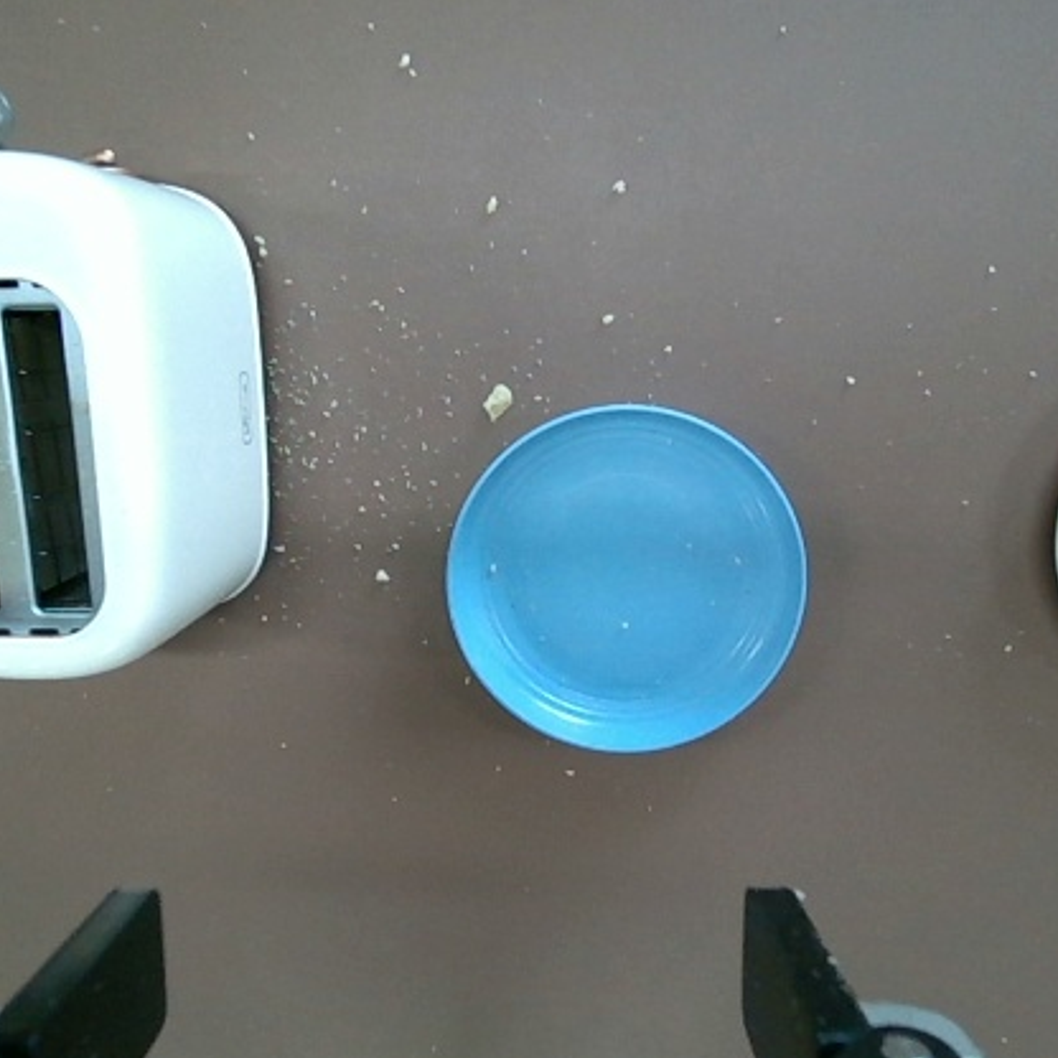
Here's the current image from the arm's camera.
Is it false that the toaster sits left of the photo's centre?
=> no
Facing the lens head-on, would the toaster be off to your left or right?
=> right
